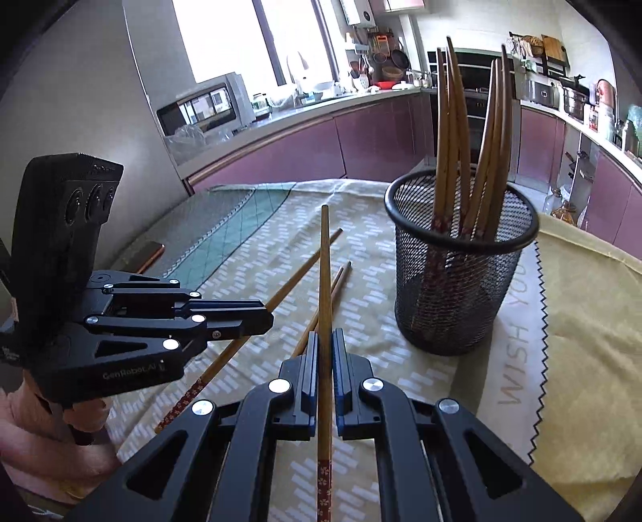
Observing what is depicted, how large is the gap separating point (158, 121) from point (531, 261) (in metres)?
0.992

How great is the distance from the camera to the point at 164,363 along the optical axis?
3.37 inches

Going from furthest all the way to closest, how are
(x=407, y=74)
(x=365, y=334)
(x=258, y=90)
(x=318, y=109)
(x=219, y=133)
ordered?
(x=407, y=74), (x=258, y=90), (x=318, y=109), (x=219, y=133), (x=365, y=334)

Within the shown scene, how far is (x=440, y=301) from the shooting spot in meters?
0.121

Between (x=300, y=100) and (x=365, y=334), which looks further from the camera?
(x=300, y=100)

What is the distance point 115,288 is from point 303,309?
0.150m

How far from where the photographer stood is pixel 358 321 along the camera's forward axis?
188mm

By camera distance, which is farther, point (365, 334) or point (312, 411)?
point (365, 334)

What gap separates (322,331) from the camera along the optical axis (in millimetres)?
119

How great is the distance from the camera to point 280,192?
372mm

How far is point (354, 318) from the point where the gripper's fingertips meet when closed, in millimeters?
66

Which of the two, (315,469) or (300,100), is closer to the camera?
(315,469)

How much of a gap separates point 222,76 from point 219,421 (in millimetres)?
1003

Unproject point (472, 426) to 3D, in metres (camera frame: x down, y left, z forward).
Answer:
(0.044, -0.045, 0.053)

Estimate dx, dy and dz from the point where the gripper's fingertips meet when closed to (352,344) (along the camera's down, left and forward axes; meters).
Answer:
(0.012, -0.021, 0.045)

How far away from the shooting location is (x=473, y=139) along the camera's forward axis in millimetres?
1614

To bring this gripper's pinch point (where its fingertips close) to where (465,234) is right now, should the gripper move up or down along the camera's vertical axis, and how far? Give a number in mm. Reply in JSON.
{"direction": "up", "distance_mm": 64}

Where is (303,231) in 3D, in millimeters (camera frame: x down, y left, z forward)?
(-56, 22, 291)

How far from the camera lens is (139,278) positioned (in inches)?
5.73

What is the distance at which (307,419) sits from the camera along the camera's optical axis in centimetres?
6.8

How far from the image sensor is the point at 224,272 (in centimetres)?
27.4

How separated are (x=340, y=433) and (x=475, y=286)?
3.54 inches

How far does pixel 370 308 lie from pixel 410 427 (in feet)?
0.453

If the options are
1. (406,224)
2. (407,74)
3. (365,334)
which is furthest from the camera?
(407,74)

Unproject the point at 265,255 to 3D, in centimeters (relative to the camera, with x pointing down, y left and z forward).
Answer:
(-2.5, 6.4, 27.7)

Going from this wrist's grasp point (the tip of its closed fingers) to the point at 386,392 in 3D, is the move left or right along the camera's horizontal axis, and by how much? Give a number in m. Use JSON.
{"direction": "right", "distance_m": 0.020}

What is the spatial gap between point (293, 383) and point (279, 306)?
13.8 cm
